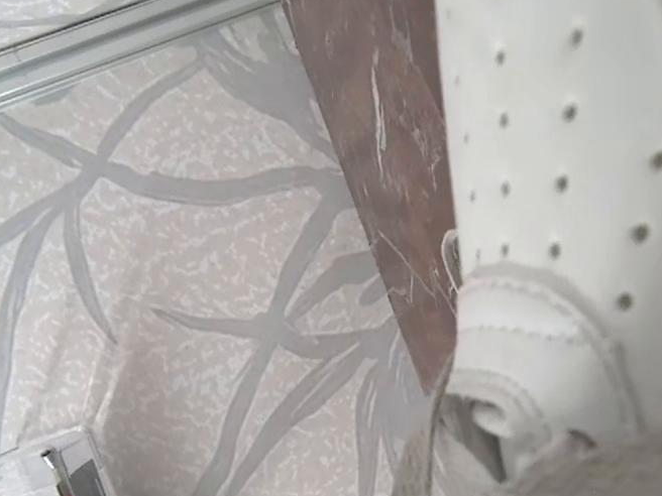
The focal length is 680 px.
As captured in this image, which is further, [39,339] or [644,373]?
[39,339]

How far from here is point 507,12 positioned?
90mm

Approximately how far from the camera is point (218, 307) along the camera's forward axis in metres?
0.716

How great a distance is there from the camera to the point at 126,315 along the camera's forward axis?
0.712 meters

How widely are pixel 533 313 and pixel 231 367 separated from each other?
650 millimetres

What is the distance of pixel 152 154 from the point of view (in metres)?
0.729

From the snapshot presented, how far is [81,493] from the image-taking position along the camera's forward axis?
0.601 m

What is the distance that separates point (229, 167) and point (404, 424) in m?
0.305

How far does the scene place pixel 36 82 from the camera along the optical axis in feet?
2.349

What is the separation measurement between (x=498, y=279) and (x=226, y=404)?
646 mm

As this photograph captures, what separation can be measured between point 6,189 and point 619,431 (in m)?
0.735

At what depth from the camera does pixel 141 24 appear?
2.346 feet

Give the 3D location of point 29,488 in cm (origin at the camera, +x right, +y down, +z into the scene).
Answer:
(-25.3, 19.3, 57.9)

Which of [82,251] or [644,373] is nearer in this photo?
[644,373]

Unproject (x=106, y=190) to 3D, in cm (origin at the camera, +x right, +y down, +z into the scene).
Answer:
(-21.8, -4.5, 72.4)

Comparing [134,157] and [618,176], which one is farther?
[134,157]

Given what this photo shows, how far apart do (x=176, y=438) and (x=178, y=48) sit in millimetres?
362

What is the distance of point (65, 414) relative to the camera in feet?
2.294

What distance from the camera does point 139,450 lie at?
69.8 centimetres

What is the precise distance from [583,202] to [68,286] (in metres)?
0.698

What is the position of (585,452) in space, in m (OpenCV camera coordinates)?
(0.030, 0.022, 0.074)
